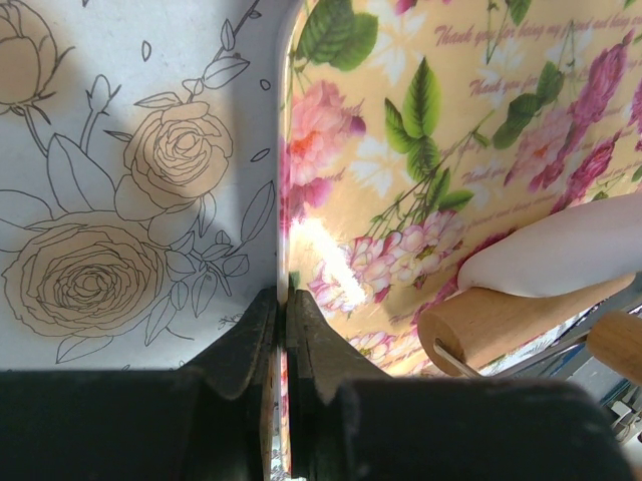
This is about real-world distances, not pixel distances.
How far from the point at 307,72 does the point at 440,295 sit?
13.4 centimetres

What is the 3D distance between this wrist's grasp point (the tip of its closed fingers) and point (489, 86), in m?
0.100

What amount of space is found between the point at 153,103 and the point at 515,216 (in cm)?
17.1

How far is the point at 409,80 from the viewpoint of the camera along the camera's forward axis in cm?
12.9

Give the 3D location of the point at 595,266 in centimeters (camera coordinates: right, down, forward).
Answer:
(11.6, 1.1, 18.9)

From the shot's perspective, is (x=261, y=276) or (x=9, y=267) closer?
(x=9, y=267)

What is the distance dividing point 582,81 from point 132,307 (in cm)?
18.8

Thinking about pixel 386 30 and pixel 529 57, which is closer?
pixel 386 30

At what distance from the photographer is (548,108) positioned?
175mm

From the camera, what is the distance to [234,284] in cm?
13.8

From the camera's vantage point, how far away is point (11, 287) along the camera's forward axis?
9.7cm

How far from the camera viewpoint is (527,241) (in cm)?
19.9

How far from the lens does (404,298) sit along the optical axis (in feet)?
0.629

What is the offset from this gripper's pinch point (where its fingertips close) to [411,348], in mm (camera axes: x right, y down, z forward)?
(58, 35, 73)

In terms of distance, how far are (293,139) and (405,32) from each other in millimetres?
42

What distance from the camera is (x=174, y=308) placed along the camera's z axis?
129mm

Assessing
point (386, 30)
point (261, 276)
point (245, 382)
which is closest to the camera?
point (245, 382)

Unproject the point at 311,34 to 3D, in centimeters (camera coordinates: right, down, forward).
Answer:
(-0.3, -5.0, 10.5)

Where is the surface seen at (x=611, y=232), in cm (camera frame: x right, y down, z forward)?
(12.3, -0.3, 19.1)

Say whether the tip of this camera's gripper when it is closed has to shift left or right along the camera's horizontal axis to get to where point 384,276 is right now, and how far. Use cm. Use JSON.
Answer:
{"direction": "right", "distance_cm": 3.8}

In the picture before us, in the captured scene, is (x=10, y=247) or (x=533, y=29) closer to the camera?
(x=10, y=247)

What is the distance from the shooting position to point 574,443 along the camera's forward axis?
0.102 feet

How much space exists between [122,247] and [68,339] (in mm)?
32

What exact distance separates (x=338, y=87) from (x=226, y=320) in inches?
3.24

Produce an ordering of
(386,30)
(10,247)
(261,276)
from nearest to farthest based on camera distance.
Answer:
(10,247) → (386,30) → (261,276)

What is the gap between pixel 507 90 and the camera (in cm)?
15.5

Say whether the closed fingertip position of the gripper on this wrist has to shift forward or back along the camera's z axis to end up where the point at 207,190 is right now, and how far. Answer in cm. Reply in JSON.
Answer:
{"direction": "back", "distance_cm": 3.5}
